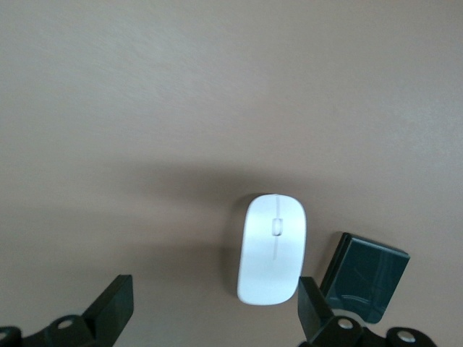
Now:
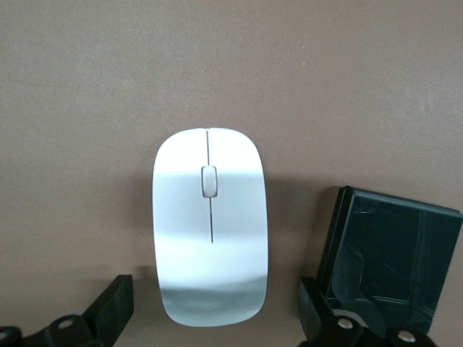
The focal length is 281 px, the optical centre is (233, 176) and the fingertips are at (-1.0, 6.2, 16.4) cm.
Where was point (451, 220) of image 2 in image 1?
[402, 259]
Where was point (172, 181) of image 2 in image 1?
[256, 225]
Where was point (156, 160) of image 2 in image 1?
[247, 211]
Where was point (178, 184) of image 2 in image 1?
[259, 227]
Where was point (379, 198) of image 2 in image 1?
[365, 242]
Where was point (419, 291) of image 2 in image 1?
[378, 297]
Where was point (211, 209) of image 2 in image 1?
[275, 242]
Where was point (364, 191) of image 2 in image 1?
[357, 237]
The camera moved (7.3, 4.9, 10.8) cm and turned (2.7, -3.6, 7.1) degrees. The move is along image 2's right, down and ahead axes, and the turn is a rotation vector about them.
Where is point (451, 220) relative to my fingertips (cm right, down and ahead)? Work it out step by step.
Match in image 1: (402, 259)
Lens distortion: small
Without the rotation = (402, 259) rotated by (-2.7, 3.6, -7.1) degrees = (440, 253)
Parallax in y = 253 − 220 = 33 px
Pixels from centre = 253 − 176 = 77 px
Depth = (focal length × move down − pixels from centre × move ahead) / parallax = (281 × 4.9 − 77 × 10.8) / 33 = (1376.9 − 831.6) / 33 = 545.3 / 33 = 16.5 cm
Right of the camera = (x − centre x) × depth / focal length = (451 − 233) × 16.5 / 281 = 12.8 cm
Down from the camera = (y − centre y) × depth / focal length = (220 − 176) × 16.5 / 281 = 2.6 cm
Offset = (right, down, depth) − fingertips = (12.8, 2.6, 16.5) − (-1.0, 6.2, 16.4) = (13.8, -3.6, 0.1) cm
Is that point where the fingertips would close? no
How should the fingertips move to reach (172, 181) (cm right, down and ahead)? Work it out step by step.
Match in image 1: (256, 225)
Lens distortion: small
Without the rotation = (256, 225) rotated by (-2.7, 3.6, -7.1) degrees = (281, 235)
Parallax in x = 281 − 172 = 109 px
Pixels from centre = 281 − 233 = 48 px
Depth = (focal length × move right − pixels from centre × move ahead) / parallax = (281 × 7.3 − 48 × 10.8) / 109 = (2051.3 − 518.4) / 109 = 1532.9 / 109 = 14.1 cm
Right of the camera = (x − centre x) × depth / focal length = (172 − 233) × 14.1 / 281 = -3.1 cm
Down from the camera = (y − centre y) × depth / focal length = (181 − 176) × 14.1 / 281 = 0.3 cm
Offset = (right, down, depth) − fingertips = (-3.1, 0.3, 14.1) − (-1.0, 6.2, 16.4) = (-2.1, -5.9, -2.3) cm
Is that point where the fingertips would close? no
